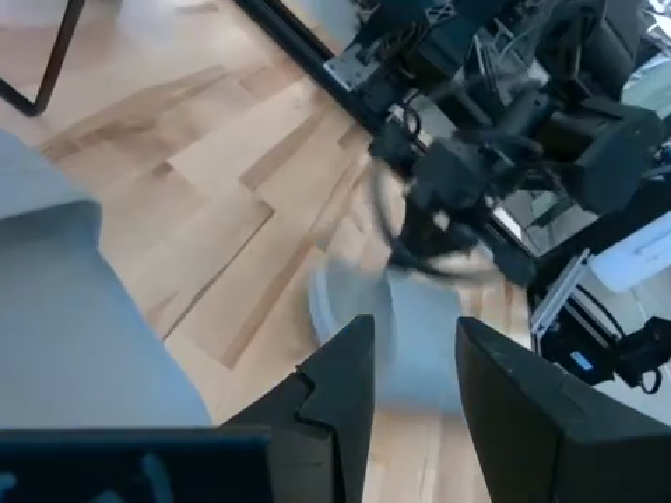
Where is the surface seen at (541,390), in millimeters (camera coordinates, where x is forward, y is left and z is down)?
(65, -31, 21)

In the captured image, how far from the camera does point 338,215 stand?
0.447 m

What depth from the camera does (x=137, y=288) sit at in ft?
0.908

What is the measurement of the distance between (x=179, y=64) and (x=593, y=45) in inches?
13.87

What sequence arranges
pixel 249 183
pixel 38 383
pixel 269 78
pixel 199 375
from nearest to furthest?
pixel 38 383
pixel 199 375
pixel 249 183
pixel 269 78

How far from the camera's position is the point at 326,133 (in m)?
0.521

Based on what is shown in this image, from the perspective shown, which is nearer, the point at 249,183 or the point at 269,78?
the point at 249,183

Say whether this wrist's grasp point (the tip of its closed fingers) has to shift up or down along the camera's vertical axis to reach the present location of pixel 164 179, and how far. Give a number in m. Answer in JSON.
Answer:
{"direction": "up", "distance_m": 0.072}

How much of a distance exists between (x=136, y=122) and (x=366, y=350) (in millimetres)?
325

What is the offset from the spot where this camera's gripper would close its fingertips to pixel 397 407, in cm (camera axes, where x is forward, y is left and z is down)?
(24.5, -3.0, 10.3)

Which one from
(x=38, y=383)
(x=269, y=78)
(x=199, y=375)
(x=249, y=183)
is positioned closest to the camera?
(x=38, y=383)

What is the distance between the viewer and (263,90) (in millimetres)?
486

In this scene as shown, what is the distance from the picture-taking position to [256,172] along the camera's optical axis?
40.3 cm

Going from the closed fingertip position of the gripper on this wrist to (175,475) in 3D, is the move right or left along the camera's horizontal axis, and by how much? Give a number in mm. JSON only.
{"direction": "left", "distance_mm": 33}

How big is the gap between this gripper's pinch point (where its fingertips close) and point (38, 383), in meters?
0.175

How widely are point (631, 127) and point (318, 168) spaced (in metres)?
0.281

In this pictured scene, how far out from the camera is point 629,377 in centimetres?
69.7

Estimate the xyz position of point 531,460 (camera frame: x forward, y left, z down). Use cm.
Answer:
(6.3, -2.9, 3.1)

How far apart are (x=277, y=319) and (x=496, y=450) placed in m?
0.261

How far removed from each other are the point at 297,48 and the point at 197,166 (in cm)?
28.4

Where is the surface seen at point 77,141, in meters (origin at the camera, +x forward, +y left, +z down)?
(0.307, 0.166, -0.071)

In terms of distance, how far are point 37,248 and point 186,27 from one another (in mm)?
323

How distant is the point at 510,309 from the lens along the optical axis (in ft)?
1.916

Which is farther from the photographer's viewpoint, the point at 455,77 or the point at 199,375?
the point at 455,77

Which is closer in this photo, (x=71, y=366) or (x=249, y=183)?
(x=71, y=366)

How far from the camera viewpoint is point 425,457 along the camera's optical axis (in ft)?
1.118

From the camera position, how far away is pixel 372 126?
23.42 inches
